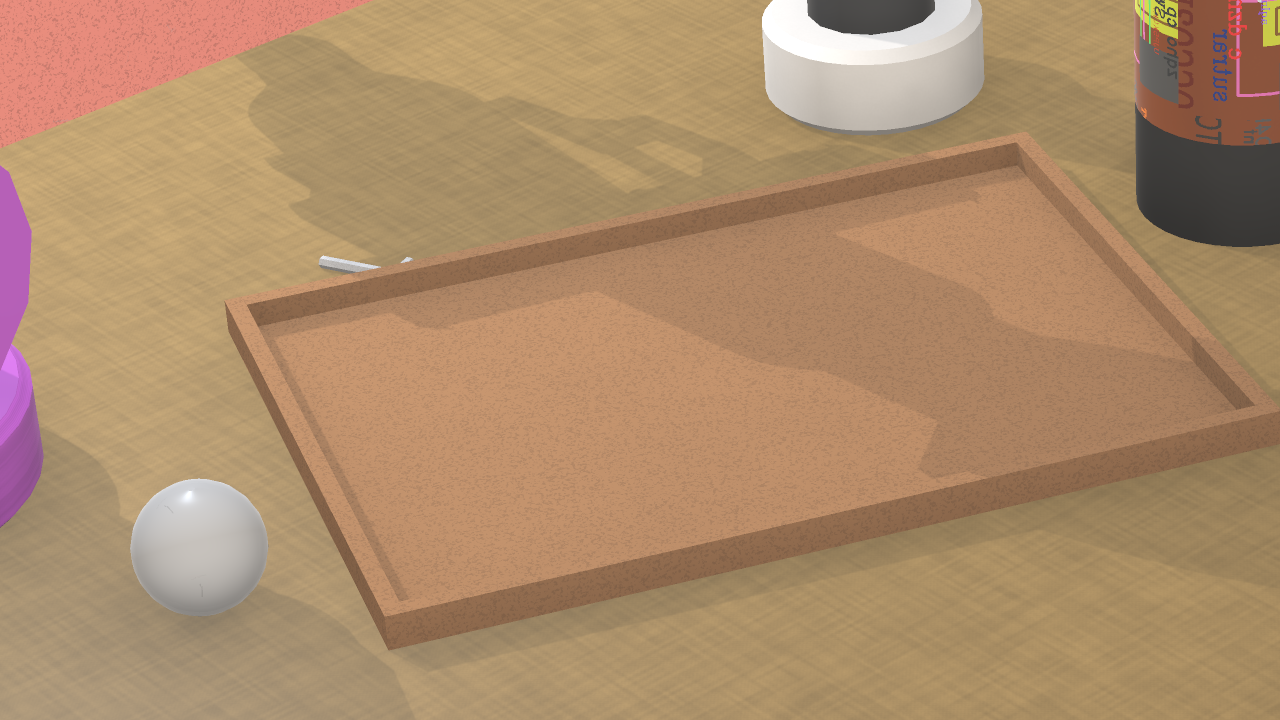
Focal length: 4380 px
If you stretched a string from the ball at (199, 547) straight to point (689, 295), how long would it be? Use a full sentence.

The distance separating the ball at (199, 547) and point (689, 295) is roughly 0.25 m.

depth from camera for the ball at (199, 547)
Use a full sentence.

In this image, the depth of the ball at (199, 547) is roughly 1.34 m.

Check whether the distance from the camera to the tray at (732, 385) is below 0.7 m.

No

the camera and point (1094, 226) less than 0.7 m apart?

No

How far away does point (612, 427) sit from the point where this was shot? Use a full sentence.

Point (612, 427) has a depth from the camera of 1.45 m.

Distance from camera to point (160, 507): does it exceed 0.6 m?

Yes

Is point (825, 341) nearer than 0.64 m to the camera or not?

No

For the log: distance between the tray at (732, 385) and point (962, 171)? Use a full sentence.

The tray at (732, 385) and point (962, 171) sit about 0.16 m from each other.

